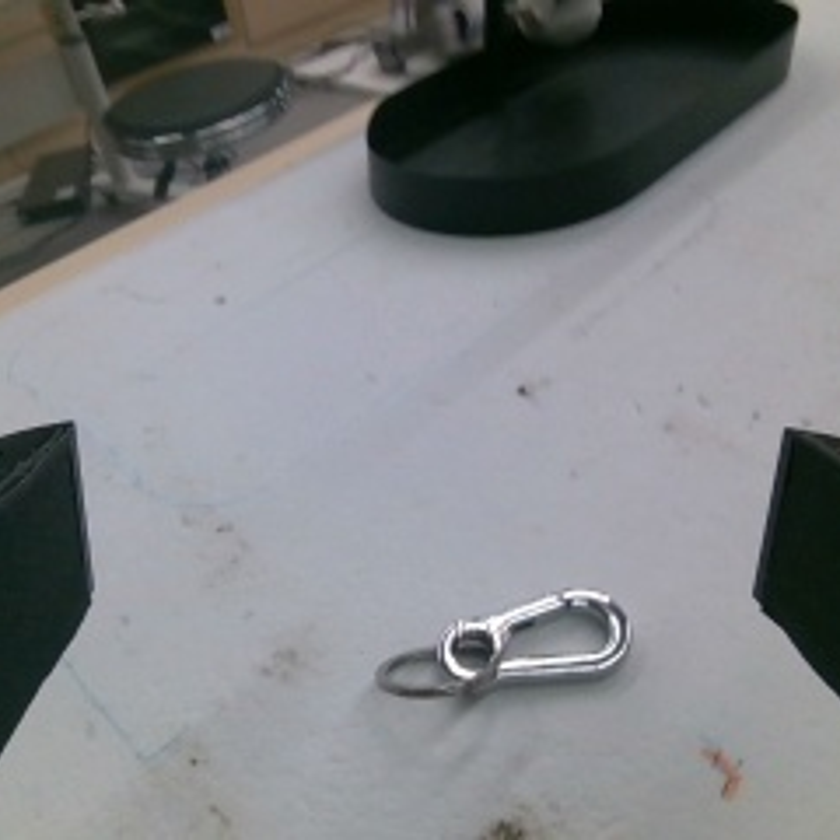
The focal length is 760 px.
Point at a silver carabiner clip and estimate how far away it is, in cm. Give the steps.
Pixel: (477, 670)
Opposite edges: (390, 660), (629, 627)
Apparent span = √((629 − 390)² + (660 − 627)²) = 241 px
Actual span ≈ 6.1 cm
Distance = focal length × actual span / apparent span = 760 × 6.1 / 241 = 19.2 cm
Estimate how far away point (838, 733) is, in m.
0.167
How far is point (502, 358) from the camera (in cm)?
28.6
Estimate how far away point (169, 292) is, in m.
0.369
